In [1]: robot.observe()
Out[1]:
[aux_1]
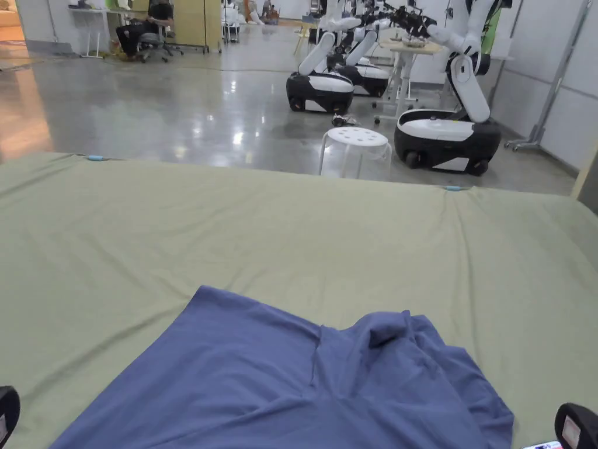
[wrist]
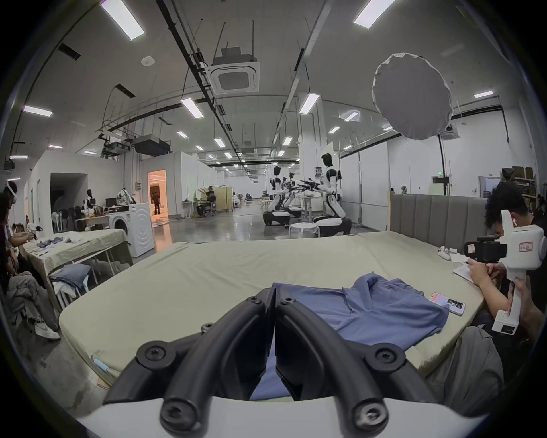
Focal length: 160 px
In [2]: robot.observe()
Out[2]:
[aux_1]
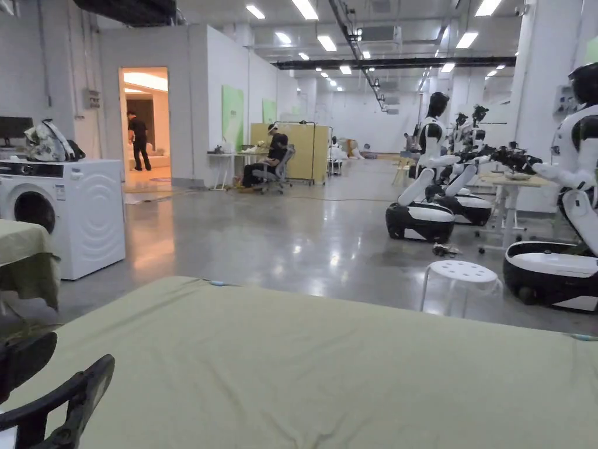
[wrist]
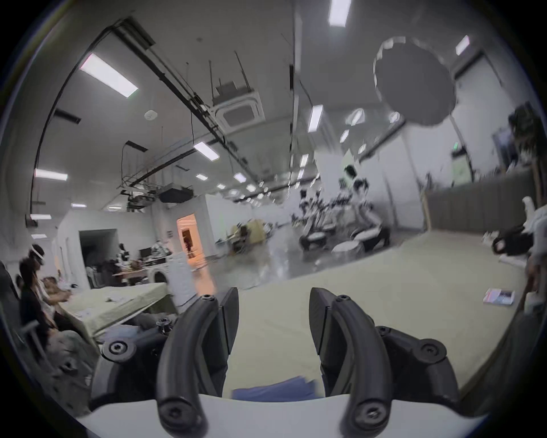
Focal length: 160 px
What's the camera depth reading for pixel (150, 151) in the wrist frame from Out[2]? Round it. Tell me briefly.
Approximately 5.2 meters.
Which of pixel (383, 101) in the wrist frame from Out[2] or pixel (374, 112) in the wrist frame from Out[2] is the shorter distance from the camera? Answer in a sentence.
Pixel (383, 101) in the wrist frame from Out[2] is the nearer one.
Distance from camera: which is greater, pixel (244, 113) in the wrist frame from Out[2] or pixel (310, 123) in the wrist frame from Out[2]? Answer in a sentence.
Pixel (310, 123) in the wrist frame from Out[2] lies farther out.
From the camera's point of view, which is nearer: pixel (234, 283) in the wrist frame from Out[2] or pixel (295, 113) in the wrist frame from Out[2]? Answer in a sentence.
I'd say pixel (234, 283) in the wrist frame from Out[2].
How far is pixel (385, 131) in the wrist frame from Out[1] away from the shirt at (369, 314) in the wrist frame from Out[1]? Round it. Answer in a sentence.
That's roughly 10.6 meters.
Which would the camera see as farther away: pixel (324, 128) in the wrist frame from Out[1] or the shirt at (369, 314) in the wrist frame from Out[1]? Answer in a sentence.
Pixel (324, 128) in the wrist frame from Out[1] is further away.
